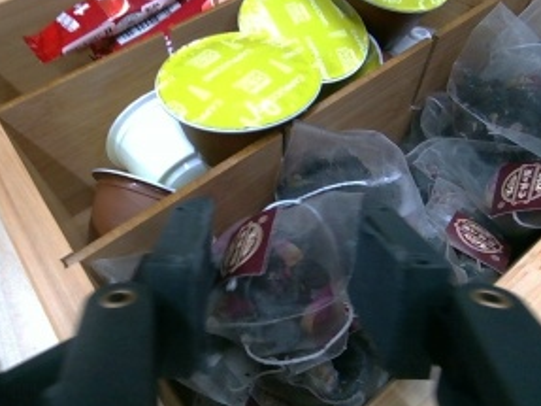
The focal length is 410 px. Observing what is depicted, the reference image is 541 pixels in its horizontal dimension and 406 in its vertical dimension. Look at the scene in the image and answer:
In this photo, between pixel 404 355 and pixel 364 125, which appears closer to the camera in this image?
pixel 404 355

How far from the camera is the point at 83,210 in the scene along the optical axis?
0.18m

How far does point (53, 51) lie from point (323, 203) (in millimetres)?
118

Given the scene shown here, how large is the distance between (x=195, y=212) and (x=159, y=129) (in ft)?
0.24

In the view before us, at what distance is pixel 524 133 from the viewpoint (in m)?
0.14

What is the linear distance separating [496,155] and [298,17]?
3.48 inches

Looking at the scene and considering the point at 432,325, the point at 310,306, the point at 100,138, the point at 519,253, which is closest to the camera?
the point at 432,325

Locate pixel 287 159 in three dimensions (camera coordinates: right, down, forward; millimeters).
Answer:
(5, -14, 130)

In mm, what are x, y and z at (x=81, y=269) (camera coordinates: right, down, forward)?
(-46, 16, 97)

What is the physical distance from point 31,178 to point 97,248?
3.5 centimetres

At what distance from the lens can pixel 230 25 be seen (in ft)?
0.54

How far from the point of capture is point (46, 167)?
0.498 feet

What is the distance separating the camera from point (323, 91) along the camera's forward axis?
15.5cm

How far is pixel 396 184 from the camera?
12.7 cm

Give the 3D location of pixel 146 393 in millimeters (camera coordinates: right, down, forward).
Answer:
(-15, 22, 47)

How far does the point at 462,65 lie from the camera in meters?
0.15

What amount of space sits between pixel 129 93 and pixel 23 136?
4.2cm

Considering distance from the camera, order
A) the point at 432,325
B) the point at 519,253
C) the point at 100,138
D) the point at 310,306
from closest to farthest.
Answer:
the point at 432,325
the point at 310,306
the point at 519,253
the point at 100,138

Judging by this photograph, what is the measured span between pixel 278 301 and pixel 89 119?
10.2cm

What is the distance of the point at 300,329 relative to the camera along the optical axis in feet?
0.35

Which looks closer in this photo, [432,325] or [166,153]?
[432,325]

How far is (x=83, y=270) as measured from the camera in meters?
0.10

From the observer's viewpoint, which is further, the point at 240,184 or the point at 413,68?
the point at 413,68
